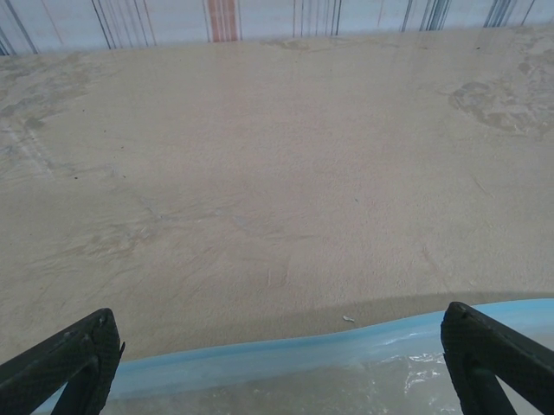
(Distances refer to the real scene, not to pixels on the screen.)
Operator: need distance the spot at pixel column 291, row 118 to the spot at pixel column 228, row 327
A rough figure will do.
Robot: Around 0.18 meters
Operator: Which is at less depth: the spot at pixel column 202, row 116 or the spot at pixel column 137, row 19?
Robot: The spot at pixel column 202, row 116
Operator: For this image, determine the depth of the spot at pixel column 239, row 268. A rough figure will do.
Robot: Around 0.19 meters
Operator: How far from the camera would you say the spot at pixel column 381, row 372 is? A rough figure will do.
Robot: Around 0.15 meters
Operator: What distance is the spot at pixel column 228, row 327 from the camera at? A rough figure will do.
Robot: Around 0.17 meters
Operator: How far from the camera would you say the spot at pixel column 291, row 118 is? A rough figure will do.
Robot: Around 0.28 meters
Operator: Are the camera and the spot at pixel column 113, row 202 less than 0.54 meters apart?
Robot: Yes
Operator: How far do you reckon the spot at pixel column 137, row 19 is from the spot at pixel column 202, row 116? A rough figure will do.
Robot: Around 0.20 meters
